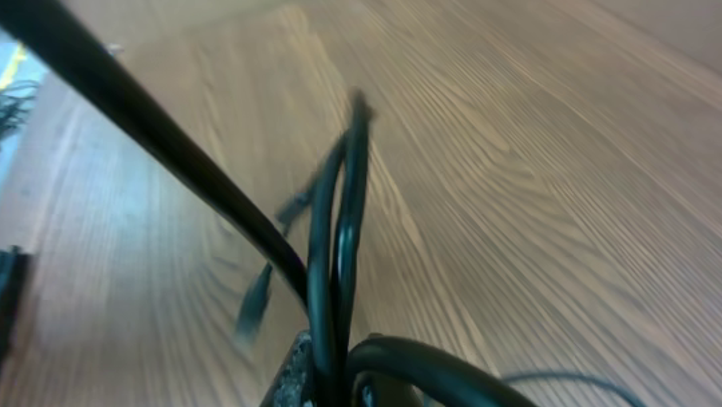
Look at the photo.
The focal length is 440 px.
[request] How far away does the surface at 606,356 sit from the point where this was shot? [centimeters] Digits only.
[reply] 29.8
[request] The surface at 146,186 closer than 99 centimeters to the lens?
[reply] yes
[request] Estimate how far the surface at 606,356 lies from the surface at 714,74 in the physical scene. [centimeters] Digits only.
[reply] 36.9
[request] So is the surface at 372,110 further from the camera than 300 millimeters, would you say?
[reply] yes
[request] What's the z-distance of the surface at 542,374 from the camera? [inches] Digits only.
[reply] 11.7
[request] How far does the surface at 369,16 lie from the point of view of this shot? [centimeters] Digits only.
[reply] 66.2
